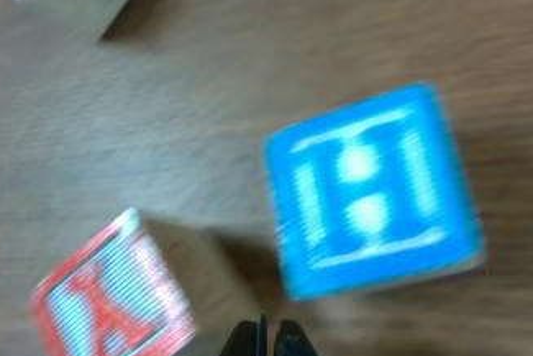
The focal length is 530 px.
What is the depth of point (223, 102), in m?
0.139
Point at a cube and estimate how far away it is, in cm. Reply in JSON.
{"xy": [378, 217], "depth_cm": 8.7}
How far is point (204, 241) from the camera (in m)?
0.126
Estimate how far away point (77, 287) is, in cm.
10.5
